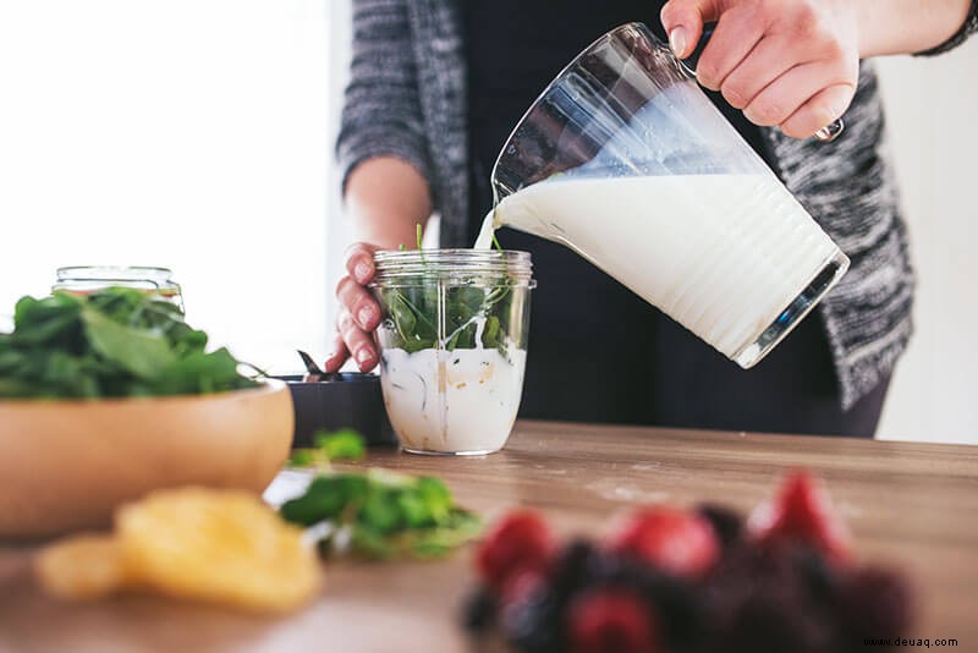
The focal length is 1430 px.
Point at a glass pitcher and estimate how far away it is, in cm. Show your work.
Position in the image: (664, 196)
Edge pixels: (539, 97), (803, 313)
Size in pixels = sqrt((803 - 539)**2 + (313 - 97)**2) = 341 px
True size ~ 18.2 cm
Depth = focal length * true size / size in pixels = 1430 * 18.2 / 341 = 76.3 cm
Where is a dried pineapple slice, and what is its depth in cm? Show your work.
Position in the image: (216, 549)
Edge pixels: (116, 522), (319, 576)
Size in pixels = sqrt((319 - 116)**2 + (576 - 522)**2) = 210 px
True size ~ 7.1 cm
Depth = focal length * true size / size in pixels = 1430 * 7.1 / 210 = 48.3 cm
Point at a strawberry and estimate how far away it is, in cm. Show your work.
Position in the image: (668, 541)
Edge pixels: (614, 530), (719, 550)
Size in pixels = sqrt((719 - 614)**2 + (550 - 530)**2) = 107 px
True size ~ 3.5 cm
Depth = focal length * true size / size in pixels = 1430 * 3.5 / 107 = 46.8 cm
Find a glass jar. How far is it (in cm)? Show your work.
Position in the image: (451, 345)
Edge pixels: (451, 453), (454, 250)
Size in pixels = sqrt((454 - 451)**2 + (453 - 250)**2) = 203 px
True size ~ 11.5 cm
Depth = focal length * true size / size in pixels = 1430 * 11.5 / 203 = 81.0 cm
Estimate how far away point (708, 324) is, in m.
0.788
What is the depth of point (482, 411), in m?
0.809
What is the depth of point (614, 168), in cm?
75.0
